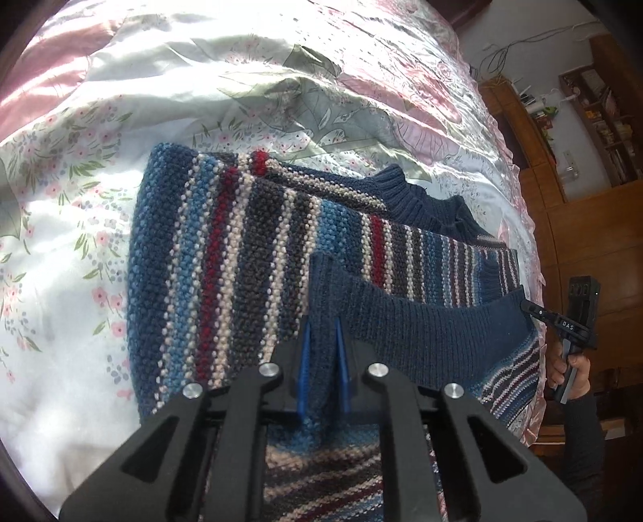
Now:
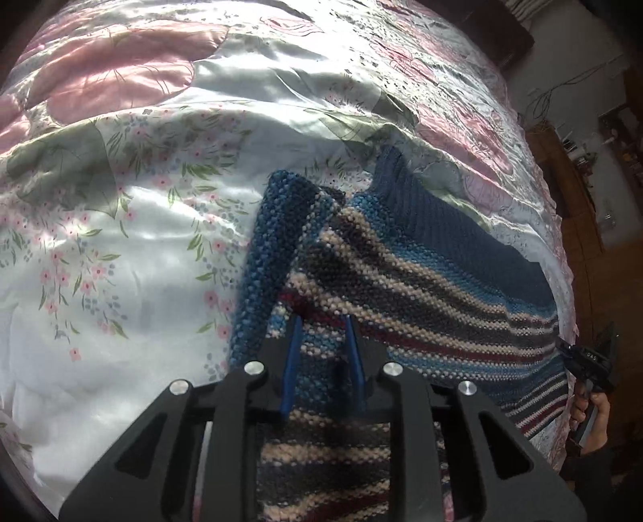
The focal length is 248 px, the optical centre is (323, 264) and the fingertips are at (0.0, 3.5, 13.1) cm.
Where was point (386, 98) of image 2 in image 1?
[300, 50]
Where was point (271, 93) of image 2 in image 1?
[161, 67]
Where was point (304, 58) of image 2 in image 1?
[203, 24]
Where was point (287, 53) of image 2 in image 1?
[185, 23]
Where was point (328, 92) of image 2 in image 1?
[229, 53]
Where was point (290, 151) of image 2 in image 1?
[174, 123]
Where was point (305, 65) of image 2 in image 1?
[203, 31]
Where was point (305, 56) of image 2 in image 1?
[205, 21]
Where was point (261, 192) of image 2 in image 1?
[143, 173]
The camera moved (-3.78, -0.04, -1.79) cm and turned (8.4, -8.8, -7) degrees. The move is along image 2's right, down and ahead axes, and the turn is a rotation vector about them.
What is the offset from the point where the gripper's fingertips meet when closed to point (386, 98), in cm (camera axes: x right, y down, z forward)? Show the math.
In image 1: (300, 50)
Lens distortion: too large to triangulate
Estimated depth: about 21.8 cm
Right of the camera: about 6.8 cm
Down from the camera: about -18.1 cm
From the fingertips = (right, down, depth) - fingertips = (6.8, -18.1, 21.8) - (0.0, 3.5, 13.1) = (6.8, -21.6, 8.7) cm
Is that point where the fingertips would close? no
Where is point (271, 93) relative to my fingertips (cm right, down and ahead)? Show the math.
In image 1: (161, 67)
Lens distortion: too large to triangulate
Estimated depth: about 15.3 cm
Right of the camera: about -4.0 cm
Down from the camera: about -13.1 cm
From the fingertips = (right, down, depth) - fingertips = (-4.0, -13.1, 15.3) - (0.0, 3.5, 13.1) = (-4.0, -16.6, 2.2) cm
Is that point where the fingertips would close? no
